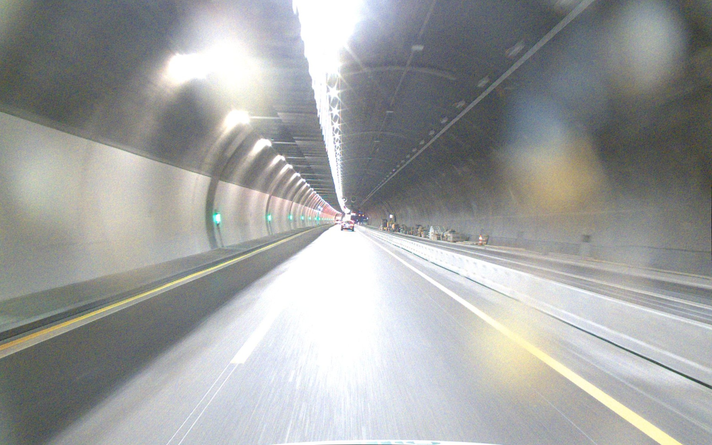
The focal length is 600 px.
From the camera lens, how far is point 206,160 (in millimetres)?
23524

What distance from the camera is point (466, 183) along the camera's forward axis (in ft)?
159

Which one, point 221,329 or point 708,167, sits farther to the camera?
point 708,167

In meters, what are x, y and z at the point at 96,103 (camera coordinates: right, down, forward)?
(-5.66, -2.35, 12.77)

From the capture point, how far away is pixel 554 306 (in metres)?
9.90

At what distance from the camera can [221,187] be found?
2804cm

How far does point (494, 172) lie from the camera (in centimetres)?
3895

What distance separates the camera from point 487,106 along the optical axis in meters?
29.6

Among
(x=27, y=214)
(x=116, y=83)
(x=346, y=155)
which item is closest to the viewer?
(x=27, y=214)

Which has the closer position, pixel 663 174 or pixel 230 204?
pixel 663 174

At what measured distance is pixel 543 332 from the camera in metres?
8.28

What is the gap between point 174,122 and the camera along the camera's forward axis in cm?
1796

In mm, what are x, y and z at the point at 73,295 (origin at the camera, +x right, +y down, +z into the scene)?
(-5299, 1340, 11000)

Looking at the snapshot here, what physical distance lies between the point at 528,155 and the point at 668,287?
1785 cm

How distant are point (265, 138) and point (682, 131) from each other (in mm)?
19104

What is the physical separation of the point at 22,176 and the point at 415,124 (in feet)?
106

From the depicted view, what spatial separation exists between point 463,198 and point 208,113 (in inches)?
1405

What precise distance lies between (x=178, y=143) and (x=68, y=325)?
11.4 meters

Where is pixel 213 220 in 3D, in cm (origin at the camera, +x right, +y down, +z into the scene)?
(-669, 9, 2699)

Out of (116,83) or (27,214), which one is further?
(116,83)

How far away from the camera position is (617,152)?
22.5 meters

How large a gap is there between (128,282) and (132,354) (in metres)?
6.88

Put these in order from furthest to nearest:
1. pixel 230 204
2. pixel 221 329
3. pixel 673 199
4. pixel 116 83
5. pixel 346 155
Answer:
pixel 346 155
pixel 230 204
pixel 673 199
pixel 116 83
pixel 221 329
